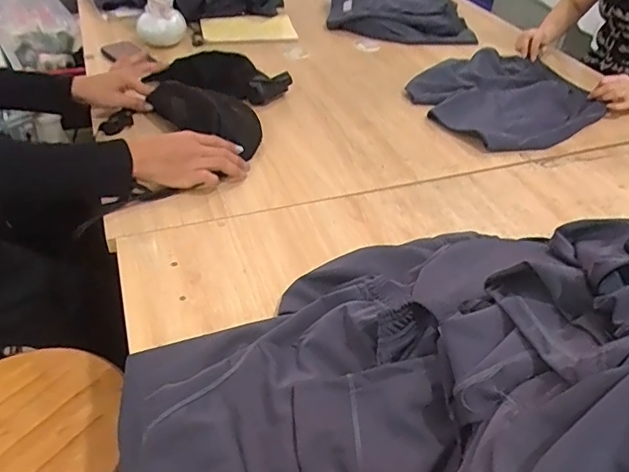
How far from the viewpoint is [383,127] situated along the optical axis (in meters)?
1.022

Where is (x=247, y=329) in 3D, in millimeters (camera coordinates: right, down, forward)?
(-77, 108, 597)

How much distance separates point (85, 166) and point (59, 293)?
9.86 inches

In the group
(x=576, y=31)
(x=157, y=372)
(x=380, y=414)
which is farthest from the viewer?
(x=576, y=31)

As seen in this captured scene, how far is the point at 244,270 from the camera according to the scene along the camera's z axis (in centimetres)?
70.2

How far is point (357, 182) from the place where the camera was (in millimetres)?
868

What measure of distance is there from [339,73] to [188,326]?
0.779 metres

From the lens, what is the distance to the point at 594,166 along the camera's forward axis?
3.096 feet

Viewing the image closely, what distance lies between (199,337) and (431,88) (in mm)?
768

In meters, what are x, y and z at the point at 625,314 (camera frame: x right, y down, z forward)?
(0.231, 0.059, 0.384)

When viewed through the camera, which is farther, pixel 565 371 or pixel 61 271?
pixel 61 271

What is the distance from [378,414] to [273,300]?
0.227m

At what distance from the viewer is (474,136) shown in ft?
3.245

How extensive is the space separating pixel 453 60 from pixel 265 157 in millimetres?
574

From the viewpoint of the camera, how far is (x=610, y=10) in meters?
1.199

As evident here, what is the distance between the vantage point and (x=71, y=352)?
2.560 feet

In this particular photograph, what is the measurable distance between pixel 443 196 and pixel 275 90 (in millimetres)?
417

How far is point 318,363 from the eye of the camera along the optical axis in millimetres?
558

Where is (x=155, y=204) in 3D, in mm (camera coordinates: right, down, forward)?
(-243, -48, 790)

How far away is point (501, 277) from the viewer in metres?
0.495

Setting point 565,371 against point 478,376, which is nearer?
point 565,371

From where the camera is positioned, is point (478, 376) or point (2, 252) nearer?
point (478, 376)

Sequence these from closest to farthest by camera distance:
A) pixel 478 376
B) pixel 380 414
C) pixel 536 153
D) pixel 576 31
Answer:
pixel 478 376, pixel 380 414, pixel 536 153, pixel 576 31
